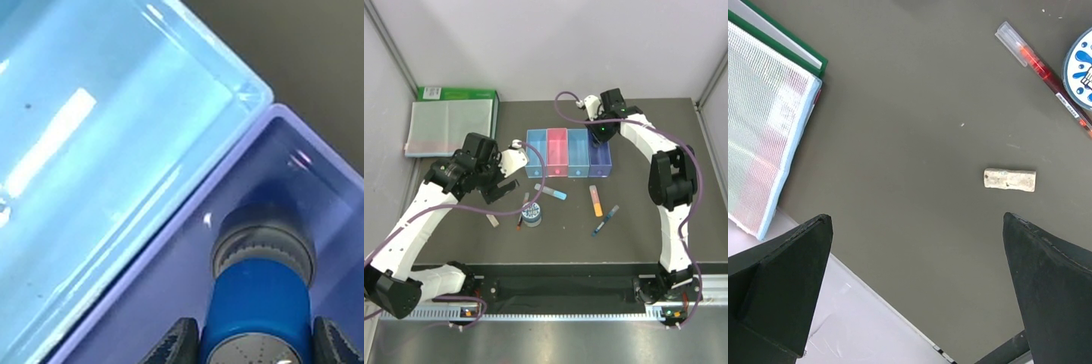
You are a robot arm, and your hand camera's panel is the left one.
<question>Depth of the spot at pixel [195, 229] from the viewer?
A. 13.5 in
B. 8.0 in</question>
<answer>B</answer>
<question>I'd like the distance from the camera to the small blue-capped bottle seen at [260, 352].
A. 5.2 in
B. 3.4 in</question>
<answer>A</answer>
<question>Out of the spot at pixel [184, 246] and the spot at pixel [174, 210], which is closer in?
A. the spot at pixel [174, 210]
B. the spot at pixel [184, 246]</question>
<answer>A</answer>
